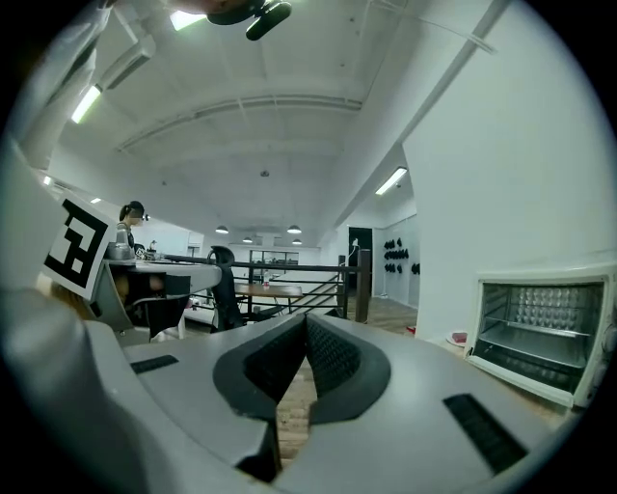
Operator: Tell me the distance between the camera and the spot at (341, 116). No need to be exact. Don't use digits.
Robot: two hundred six centimetres
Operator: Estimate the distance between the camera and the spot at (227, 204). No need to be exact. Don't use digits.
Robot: five hundred six centimetres
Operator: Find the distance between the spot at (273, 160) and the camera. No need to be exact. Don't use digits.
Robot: three hundred twenty-three centimetres
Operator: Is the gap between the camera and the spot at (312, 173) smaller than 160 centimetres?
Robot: no
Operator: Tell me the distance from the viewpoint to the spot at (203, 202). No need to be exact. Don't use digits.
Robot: four hundred eighty-eight centimetres
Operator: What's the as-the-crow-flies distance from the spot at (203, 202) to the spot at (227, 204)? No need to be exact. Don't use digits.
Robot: ninety-nine centimetres
